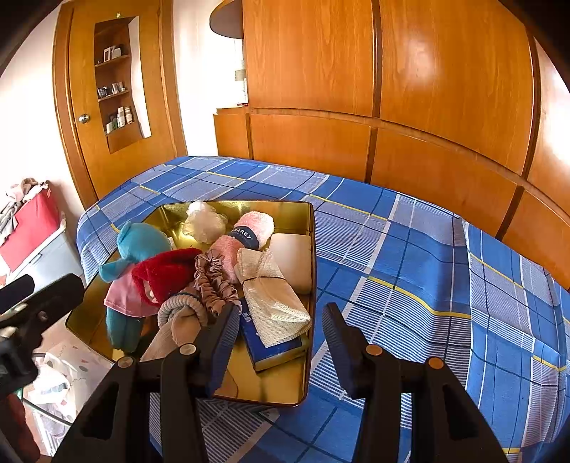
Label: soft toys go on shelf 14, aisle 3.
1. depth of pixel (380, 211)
15.0 inches
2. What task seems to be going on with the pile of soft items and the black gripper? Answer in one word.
Picking
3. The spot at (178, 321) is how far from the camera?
6.9 inches
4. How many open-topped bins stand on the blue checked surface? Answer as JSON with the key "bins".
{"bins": 1}
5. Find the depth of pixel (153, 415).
5.4 inches
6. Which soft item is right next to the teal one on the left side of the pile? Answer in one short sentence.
The dark red soft item is next to the teal one.
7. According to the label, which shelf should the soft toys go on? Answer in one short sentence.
The soft toys should go on shelf 14.
